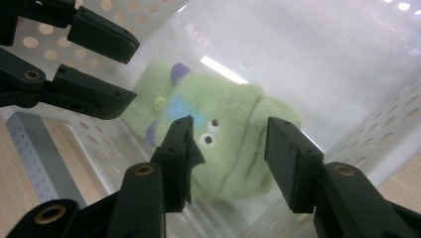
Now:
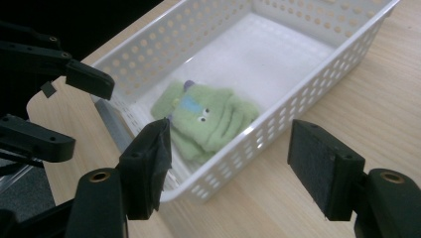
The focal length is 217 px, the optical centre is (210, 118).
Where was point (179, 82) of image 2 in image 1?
[162, 66]
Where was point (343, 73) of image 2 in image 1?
out of view
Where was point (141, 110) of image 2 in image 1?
hidden
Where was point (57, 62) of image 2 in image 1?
moved
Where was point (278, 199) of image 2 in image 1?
out of view
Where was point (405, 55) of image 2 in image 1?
out of view
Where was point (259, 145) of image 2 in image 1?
hidden
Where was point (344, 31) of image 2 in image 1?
out of view
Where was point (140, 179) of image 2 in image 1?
on the gripper
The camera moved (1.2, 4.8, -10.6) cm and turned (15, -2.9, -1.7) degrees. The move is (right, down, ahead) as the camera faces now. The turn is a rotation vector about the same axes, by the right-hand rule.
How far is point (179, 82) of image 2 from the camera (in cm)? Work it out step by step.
Match in image 1: (162, 66)
Lens distortion: small
Corrected for the turn = (162, 66) rotated by (-15, 2.9, 1.7) degrees = (175, 123)
Parallax in y = 123 - 82 = 41 px
Pixels from centre = 123 - 118 = 5 px
Depth = (focal length * move down - pixels from centre * move ahead) / parallax = (217 * 4.8 - 5 * (-10.6)) / 41 = (1041.6 - (-53)) / 41 = 1094.6 / 41 = 26.7 cm
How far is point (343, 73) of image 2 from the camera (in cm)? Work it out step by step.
Match in image 1: out of view, so can't triangulate
Estimated depth ≈ 24.3 cm
